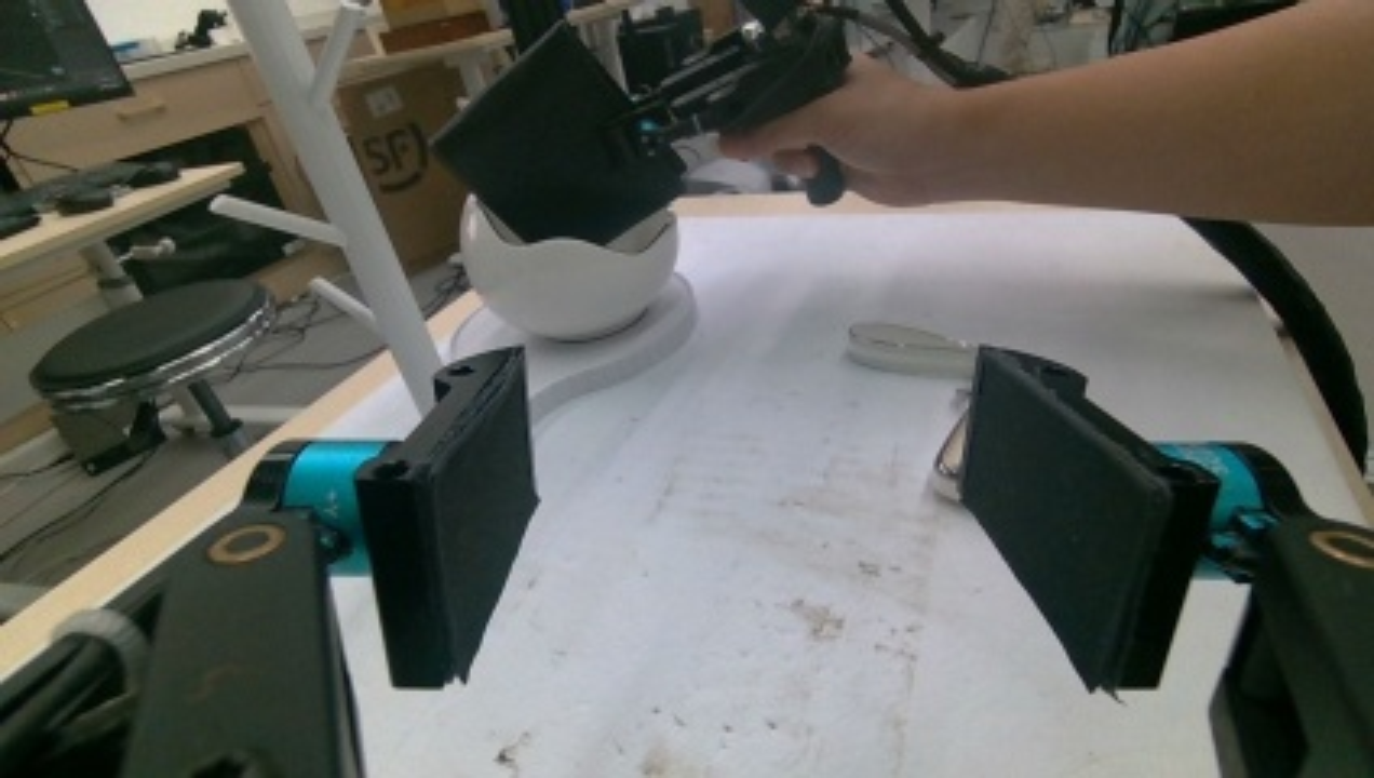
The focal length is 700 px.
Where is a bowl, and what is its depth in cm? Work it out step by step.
Location: (568, 283)
Opposite edges: (465, 266), (673, 277)
Size in the image = sqrt((673 - 465)^2 + (277 - 266)^2) = 208 px
Real size: about 12.3 cm
Depth = focal length * real size / size in the image = 700 * 12.3 / 208 = 41.4 cm
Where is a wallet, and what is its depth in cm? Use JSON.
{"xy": [552, 137], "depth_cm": 38.3}
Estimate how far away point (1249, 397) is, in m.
0.316
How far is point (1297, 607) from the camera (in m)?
0.059
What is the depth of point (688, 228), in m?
0.629
